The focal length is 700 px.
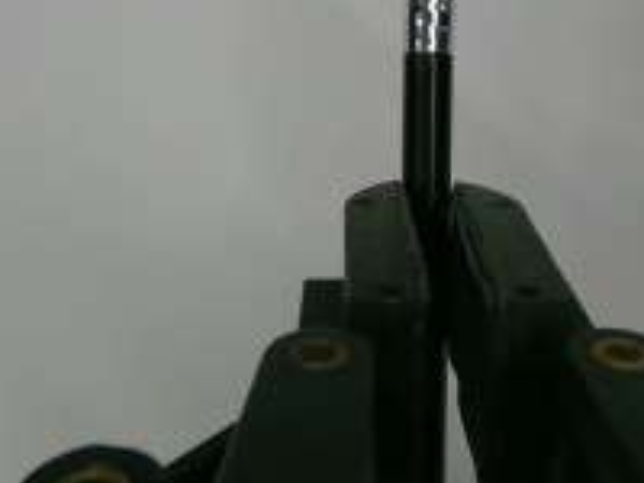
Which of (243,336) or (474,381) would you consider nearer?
(474,381)

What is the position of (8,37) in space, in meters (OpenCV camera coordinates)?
(-0.085, -0.055, 0.191)

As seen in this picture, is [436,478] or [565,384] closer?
[565,384]

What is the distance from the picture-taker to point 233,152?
176 mm

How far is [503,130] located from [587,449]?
11.6cm

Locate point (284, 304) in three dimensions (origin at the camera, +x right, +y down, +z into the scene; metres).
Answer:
(-0.008, 0.015, 0.166)

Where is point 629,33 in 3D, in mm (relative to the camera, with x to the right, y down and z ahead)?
(78, -53, 169)

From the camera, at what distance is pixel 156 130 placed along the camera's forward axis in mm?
179

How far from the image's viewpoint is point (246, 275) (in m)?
0.169

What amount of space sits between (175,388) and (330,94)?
80mm

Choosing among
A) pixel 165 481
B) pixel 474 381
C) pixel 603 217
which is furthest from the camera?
pixel 603 217

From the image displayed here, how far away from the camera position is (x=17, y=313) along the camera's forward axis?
17.4cm

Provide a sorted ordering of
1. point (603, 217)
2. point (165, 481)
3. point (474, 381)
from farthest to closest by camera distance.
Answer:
point (603, 217) → point (474, 381) → point (165, 481)

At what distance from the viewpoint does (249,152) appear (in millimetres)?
175

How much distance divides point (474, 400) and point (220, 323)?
9.5 centimetres

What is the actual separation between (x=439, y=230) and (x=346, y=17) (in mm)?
105

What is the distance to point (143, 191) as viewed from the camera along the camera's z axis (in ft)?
0.579

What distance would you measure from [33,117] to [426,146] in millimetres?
132

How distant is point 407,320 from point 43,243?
0.128m

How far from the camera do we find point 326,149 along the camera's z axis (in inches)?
6.80

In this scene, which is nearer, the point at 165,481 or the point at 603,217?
the point at 165,481

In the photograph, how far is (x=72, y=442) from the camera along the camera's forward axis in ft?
0.544

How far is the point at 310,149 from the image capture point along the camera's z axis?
173mm
